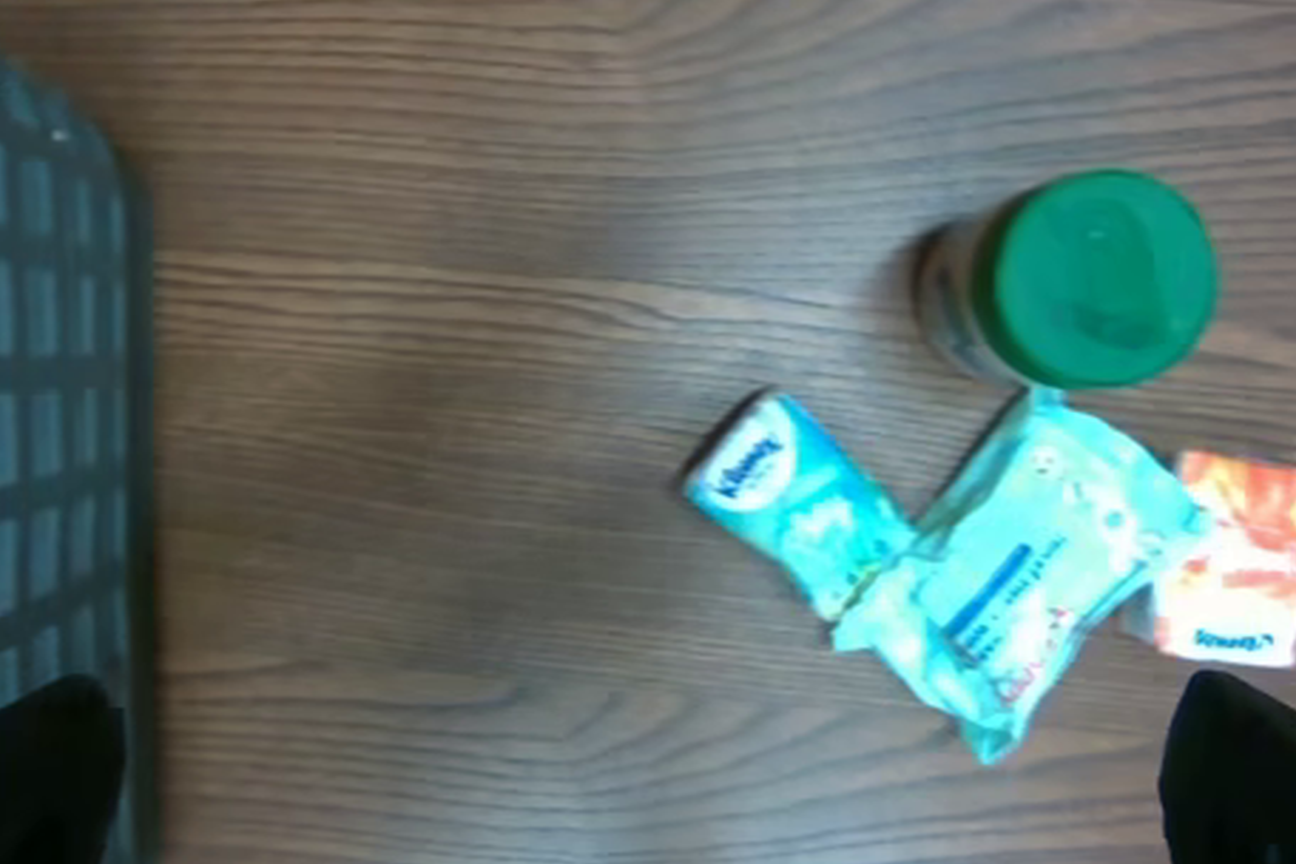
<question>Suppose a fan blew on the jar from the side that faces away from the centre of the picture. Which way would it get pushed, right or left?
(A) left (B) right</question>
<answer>(A)</answer>
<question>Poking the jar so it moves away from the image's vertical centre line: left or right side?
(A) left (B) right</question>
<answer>(A)</answer>
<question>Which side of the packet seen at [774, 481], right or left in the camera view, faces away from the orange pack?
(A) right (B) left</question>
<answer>(B)</answer>
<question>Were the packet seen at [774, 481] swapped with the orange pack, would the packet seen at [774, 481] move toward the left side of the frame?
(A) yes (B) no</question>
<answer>(B)</answer>
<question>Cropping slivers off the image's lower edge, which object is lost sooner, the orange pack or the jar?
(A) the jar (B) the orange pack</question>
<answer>(B)</answer>
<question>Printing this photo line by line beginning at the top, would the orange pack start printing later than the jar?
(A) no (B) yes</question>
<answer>(B)</answer>
